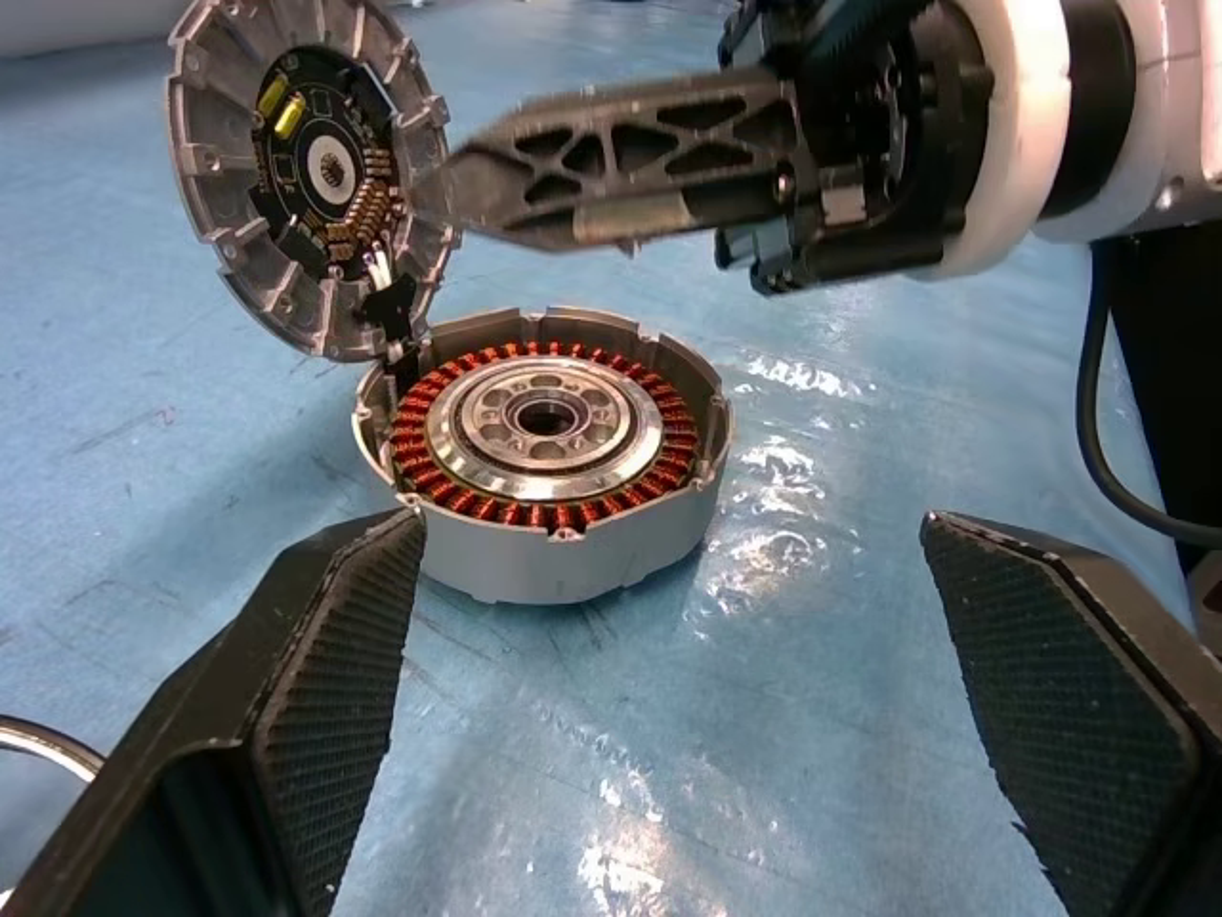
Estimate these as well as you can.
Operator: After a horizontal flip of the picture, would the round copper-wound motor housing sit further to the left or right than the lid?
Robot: left
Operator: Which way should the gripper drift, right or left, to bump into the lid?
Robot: left
